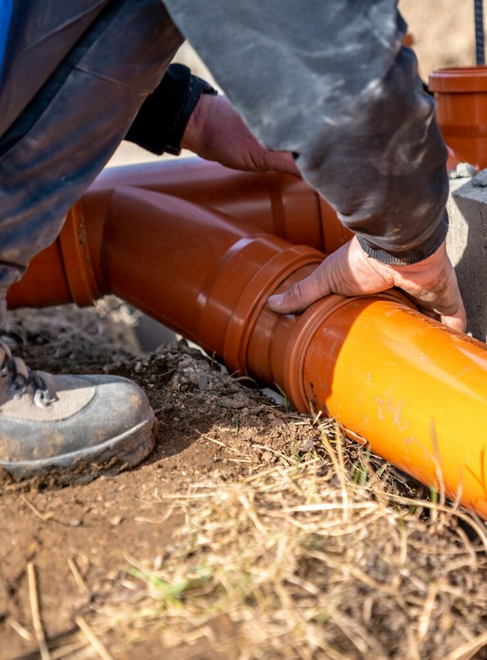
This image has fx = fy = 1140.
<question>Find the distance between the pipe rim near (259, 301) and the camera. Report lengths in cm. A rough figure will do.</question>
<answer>99cm</answer>
